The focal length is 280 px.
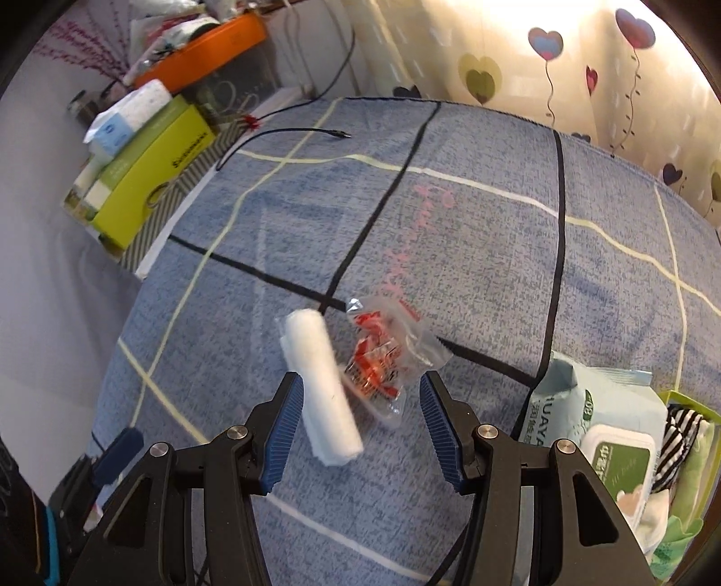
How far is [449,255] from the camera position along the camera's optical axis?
8.10 inches

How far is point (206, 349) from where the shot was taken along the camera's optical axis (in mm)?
225

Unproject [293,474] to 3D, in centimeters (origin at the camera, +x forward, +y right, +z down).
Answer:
(17.0, -4.8, 12.1)

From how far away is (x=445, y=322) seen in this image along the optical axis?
7.23 inches

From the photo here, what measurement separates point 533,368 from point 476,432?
11.5cm

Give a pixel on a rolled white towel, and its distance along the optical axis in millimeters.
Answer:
(321, 382), 158 millimeters

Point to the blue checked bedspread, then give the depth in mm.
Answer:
(472, 235), 208 mm

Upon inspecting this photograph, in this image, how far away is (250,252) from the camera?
0.253m

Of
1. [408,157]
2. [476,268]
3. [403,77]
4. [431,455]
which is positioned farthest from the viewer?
[403,77]

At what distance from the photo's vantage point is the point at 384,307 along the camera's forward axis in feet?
0.620

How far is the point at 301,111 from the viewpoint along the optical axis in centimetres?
35.4

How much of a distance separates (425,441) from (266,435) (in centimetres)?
12.2

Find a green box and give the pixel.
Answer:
[690,450]

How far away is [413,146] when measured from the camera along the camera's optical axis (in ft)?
0.855

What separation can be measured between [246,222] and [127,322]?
217 mm

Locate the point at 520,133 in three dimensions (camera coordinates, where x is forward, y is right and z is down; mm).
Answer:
(239, 190, -204)

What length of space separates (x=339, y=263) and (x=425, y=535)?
0.213 meters

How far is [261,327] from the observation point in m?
0.218

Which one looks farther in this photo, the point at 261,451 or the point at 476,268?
the point at 476,268

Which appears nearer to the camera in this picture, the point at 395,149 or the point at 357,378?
the point at 357,378
